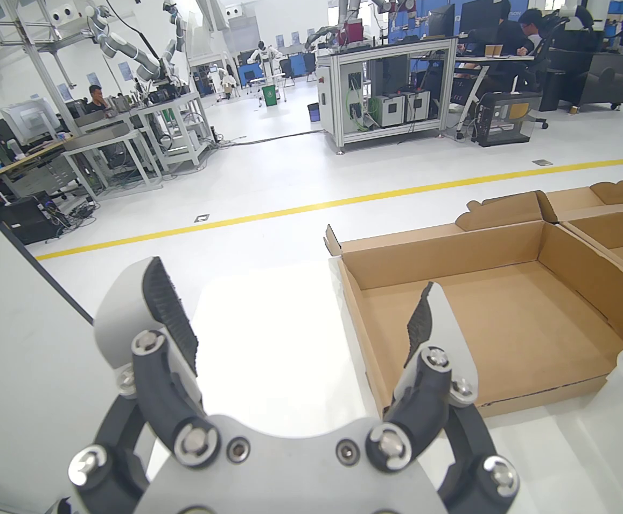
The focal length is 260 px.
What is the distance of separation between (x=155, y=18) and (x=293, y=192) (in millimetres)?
3855

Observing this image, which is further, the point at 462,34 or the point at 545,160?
the point at 462,34

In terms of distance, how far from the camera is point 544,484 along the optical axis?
0.200 meters

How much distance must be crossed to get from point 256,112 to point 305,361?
5829mm

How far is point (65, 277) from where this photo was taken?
183.0 centimetres

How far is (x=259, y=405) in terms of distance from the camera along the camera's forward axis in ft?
0.954

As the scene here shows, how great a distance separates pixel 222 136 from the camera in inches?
168.78

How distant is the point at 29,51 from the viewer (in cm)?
264.0

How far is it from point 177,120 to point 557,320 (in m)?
3.832

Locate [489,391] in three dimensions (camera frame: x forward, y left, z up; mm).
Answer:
(269, -189, -142)

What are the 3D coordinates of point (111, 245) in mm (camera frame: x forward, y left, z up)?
(2140, 1789, 110)

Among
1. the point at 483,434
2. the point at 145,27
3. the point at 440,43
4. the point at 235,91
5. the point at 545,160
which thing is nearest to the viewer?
the point at 483,434

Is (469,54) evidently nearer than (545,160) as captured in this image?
No

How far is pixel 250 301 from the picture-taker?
42.4 centimetres

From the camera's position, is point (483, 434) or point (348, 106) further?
point (348, 106)

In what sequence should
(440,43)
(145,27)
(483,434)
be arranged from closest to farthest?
(483,434)
(440,43)
(145,27)

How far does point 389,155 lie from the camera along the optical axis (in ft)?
9.045

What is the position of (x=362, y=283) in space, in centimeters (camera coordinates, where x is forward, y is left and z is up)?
(40.9, -8.0, -4.2)

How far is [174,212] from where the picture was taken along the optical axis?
2476 millimetres

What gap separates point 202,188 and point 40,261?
5.534 ft

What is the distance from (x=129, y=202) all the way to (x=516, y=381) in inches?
142.51

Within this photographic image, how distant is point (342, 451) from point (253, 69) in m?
7.343

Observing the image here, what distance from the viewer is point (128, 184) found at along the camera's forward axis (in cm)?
335.3
